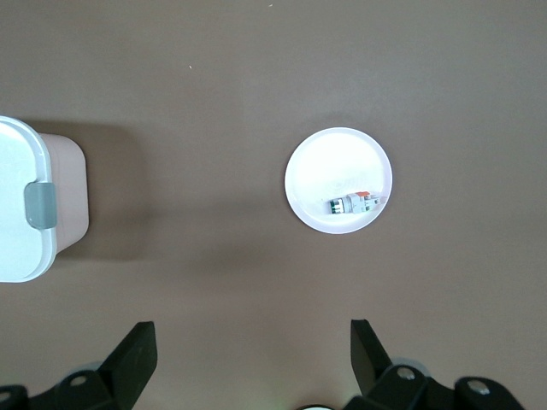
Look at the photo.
the white plate at (337,162) broader than 13 centimeters
yep
Depth to the white plate at (337,162), please. (Unit: centimeters) Roughly is fine.
58 centimeters
